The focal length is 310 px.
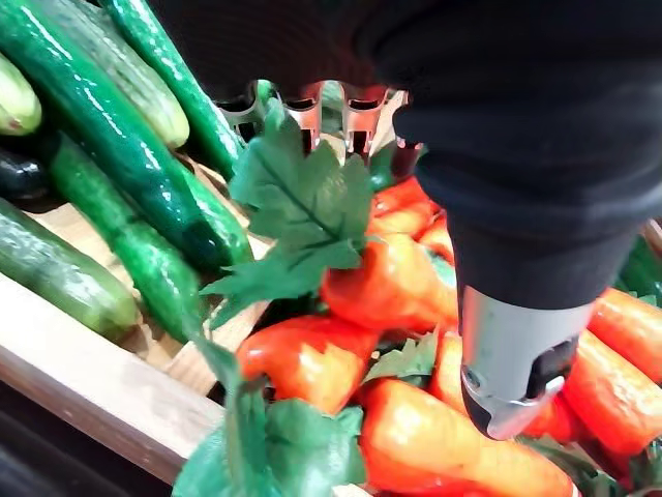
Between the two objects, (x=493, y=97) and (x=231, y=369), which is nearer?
(x=493, y=97)

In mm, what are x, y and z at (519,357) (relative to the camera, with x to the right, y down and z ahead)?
(41, 23, 70)

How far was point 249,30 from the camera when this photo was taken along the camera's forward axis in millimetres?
63

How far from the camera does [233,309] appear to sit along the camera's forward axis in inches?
5.93

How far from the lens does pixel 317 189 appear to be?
12.3 cm

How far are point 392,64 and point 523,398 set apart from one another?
0.263 ft

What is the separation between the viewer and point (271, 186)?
12.2 cm

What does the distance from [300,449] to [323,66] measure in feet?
0.349

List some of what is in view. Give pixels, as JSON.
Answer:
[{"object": "carrots", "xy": [393, 279]}]

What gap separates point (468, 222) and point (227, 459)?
3.21 inches

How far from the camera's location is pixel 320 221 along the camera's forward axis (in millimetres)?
129

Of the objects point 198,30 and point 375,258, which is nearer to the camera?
point 198,30

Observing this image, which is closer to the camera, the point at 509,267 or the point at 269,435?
the point at 509,267

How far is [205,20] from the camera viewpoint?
0.205 feet

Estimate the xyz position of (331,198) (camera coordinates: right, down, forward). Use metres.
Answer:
(-0.003, -0.024, 0.125)

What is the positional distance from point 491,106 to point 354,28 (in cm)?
2.7

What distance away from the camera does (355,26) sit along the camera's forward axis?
5.3 cm

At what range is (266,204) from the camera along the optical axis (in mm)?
122
